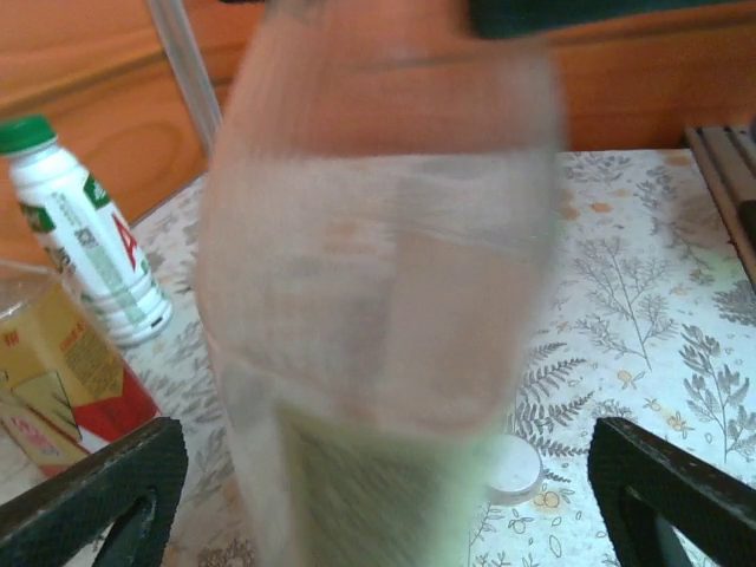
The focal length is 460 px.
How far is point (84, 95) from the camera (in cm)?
61.8
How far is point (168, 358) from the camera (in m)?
0.403
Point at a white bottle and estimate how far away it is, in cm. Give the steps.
Pixel: (79, 227)
Edge pixels: (46, 251), (114, 205)
Size in the image = sqrt((114 - 46)^2 + (251 - 205)^2) = 82 px
Actual size ≈ 6.2 cm
Depth = focal length * actual size / size in the image = 460 * 6.2 / 82 = 34.8 cm
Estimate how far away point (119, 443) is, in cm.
7.9
